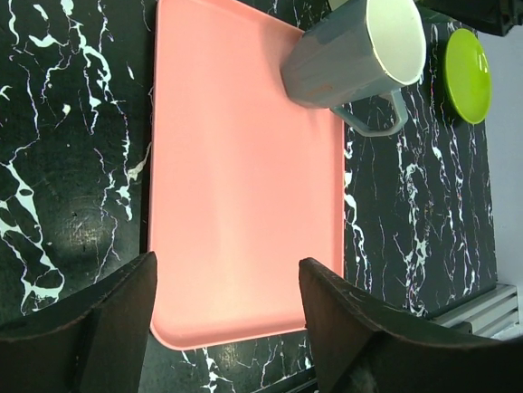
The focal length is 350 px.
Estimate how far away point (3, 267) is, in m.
0.23
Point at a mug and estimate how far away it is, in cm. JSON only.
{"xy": [365, 52], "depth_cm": 26.9}
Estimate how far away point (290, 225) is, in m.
0.36
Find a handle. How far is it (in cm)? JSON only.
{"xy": [394, 99], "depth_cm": 29.9}
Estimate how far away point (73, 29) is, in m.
0.26
